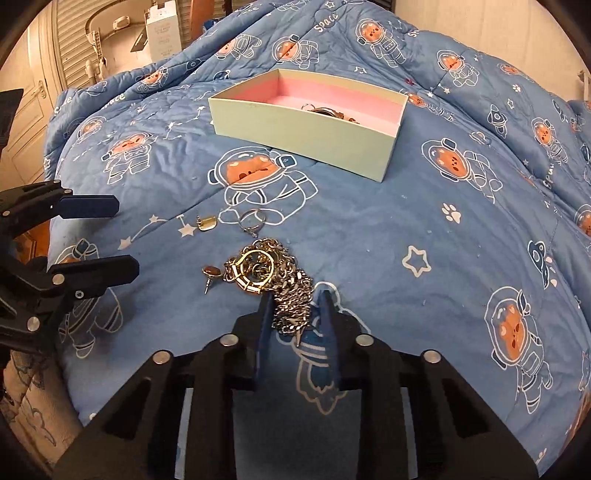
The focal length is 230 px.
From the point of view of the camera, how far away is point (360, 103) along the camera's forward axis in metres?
0.266

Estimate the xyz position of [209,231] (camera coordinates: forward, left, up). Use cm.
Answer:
(14.7, 5.8, 0.5)

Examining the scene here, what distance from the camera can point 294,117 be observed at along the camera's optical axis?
7.09 inches

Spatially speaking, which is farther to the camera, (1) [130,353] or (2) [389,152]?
(2) [389,152]

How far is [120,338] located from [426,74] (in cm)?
59.6

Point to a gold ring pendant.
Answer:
[249,285]

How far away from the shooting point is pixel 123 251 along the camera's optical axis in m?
0.131

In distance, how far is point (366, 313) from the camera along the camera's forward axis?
0.112 meters

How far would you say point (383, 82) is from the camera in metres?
0.359

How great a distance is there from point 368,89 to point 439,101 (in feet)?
0.799

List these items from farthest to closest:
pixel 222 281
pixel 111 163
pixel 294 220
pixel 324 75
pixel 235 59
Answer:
pixel 235 59 > pixel 324 75 > pixel 111 163 > pixel 294 220 > pixel 222 281

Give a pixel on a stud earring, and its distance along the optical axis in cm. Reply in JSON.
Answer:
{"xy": [211, 275], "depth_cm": 12.3}

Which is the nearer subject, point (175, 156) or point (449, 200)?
point (449, 200)

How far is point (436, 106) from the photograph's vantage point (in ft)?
1.116

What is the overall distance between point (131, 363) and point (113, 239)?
0.099 m

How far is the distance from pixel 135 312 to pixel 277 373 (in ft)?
0.290

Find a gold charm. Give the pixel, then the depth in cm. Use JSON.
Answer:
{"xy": [207, 222], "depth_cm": 15.2}

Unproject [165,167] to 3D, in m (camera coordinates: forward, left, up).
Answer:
(0.191, 0.128, 0.071)

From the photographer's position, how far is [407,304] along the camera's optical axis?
0.378 ft

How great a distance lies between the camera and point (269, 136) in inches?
8.22

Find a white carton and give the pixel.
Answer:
(162, 33)

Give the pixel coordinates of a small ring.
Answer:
[252, 220]
